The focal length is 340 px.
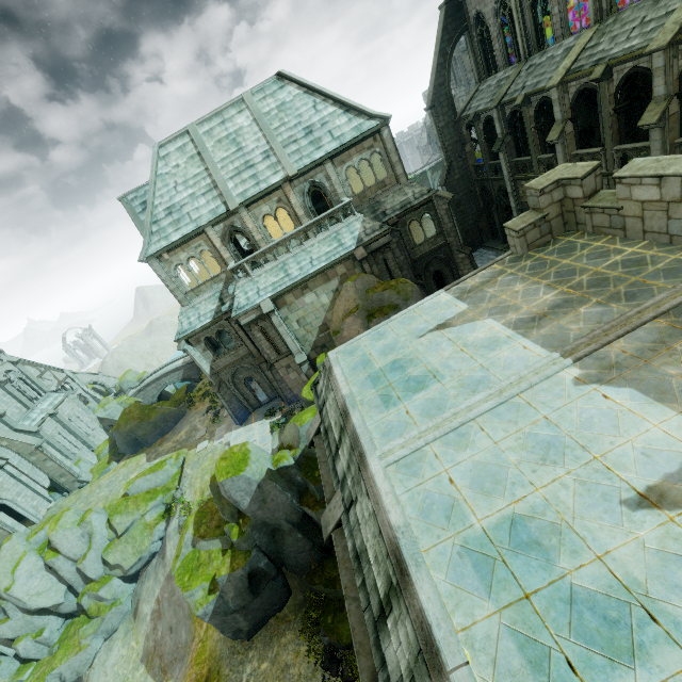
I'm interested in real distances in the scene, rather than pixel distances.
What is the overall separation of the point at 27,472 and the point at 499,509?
45.5 m

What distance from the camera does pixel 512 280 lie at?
993 centimetres

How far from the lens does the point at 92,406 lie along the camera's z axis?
4475cm

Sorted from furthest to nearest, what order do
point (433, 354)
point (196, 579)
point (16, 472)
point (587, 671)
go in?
point (16, 472), point (196, 579), point (433, 354), point (587, 671)

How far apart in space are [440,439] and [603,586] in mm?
3044

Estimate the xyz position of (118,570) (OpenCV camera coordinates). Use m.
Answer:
(-16.37, 16.92, 25.12)

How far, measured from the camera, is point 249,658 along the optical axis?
16797 millimetres

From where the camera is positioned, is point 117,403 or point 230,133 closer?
point 230,133

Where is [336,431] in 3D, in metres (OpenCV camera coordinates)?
(-0.14, 2.54, 9.62)

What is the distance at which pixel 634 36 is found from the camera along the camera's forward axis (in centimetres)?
1638

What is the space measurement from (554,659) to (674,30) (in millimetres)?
22806

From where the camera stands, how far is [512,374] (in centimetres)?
709

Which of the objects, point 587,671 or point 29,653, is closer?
point 587,671

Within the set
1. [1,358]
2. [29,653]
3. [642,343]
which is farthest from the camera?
[1,358]

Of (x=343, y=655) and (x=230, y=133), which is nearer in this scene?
(x=343, y=655)

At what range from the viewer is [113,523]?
25.0 m

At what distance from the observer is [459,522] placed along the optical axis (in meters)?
5.22

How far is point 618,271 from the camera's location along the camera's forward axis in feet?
26.7

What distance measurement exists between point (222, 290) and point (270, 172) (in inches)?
343

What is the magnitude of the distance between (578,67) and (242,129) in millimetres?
20529

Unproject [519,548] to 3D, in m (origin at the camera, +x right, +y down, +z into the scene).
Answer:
(2.41, 2.80, 4.60)

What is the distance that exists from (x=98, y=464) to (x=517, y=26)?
51.1 meters

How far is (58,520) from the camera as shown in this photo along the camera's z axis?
24.5m
